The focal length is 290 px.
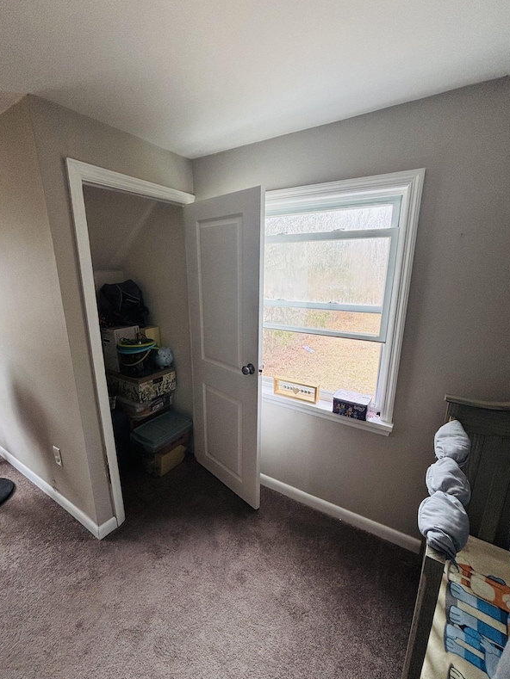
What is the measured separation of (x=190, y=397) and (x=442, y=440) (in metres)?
1.78

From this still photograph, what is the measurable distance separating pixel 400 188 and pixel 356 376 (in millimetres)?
982

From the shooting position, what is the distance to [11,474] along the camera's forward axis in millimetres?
2091

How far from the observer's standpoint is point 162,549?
1.56m

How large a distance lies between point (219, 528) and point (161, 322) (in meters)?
1.57

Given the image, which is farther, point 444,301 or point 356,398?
point 356,398

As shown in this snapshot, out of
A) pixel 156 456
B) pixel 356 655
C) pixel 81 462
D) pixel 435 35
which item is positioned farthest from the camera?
pixel 156 456

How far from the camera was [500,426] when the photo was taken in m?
1.19

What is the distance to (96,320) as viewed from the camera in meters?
1.47

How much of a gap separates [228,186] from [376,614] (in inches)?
95.0

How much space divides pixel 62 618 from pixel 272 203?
2.31 metres

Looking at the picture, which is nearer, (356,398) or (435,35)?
(435,35)

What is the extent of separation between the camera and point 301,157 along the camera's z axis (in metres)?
1.56

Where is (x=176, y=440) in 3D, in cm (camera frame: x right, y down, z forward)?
(-63, 81, 223)

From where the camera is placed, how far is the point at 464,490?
0.79m

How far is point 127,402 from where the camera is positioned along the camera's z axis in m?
2.18

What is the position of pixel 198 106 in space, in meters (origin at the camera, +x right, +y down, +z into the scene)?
(-0.25, -1.04, 1.31)

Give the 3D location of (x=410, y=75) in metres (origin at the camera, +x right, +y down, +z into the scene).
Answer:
(0.57, -0.96, 1.08)

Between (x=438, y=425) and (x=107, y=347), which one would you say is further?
(x=107, y=347)

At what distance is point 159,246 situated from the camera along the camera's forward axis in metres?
2.20

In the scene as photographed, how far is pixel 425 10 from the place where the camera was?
2.67 feet

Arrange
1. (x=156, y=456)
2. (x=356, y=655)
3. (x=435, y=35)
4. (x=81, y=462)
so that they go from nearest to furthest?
(x=435, y=35)
(x=356, y=655)
(x=81, y=462)
(x=156, y=456)

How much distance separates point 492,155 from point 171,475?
2565mm
